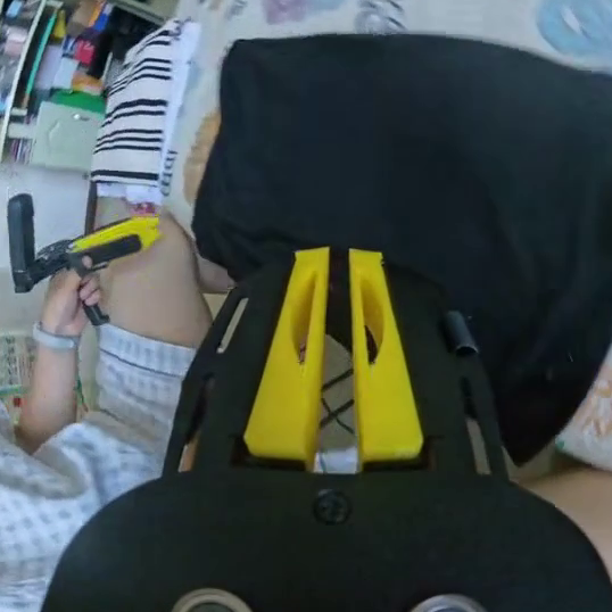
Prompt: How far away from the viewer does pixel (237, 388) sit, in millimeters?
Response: Close to 75mm.

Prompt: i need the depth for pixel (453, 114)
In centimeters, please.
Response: Its depth is about 21.1cm.

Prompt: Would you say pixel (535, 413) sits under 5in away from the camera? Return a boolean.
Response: false

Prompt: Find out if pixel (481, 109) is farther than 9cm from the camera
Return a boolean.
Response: true

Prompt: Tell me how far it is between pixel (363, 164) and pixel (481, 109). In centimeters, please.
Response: My estimate is 11.7cm.

